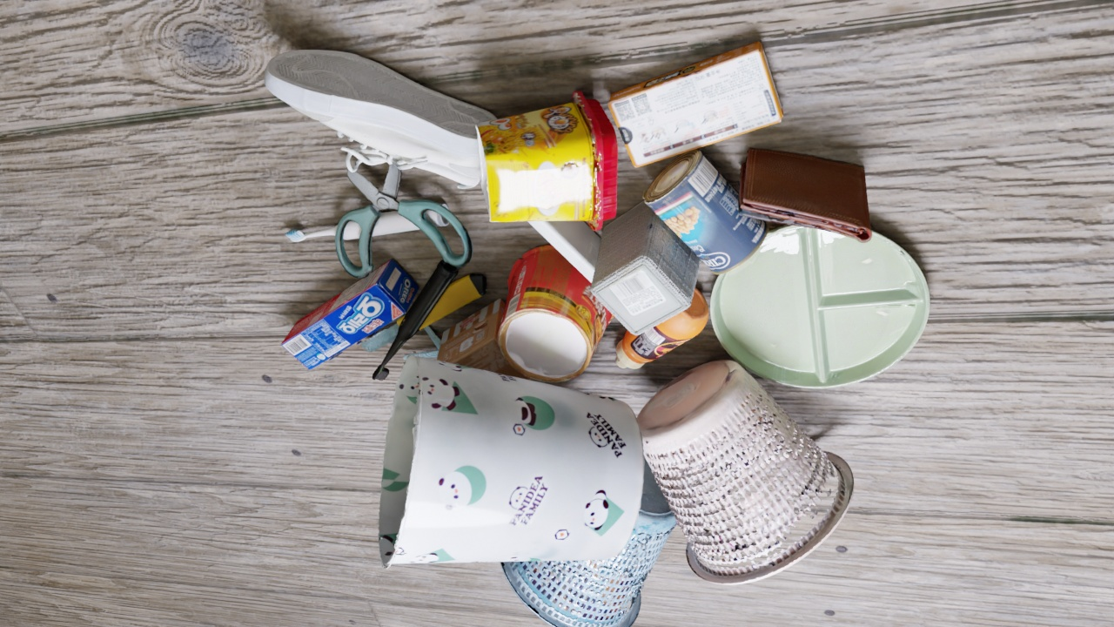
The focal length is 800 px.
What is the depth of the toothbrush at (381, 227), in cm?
95.8
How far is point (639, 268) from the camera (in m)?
0.81
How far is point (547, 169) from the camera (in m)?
0.73
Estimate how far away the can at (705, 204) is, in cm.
81.4
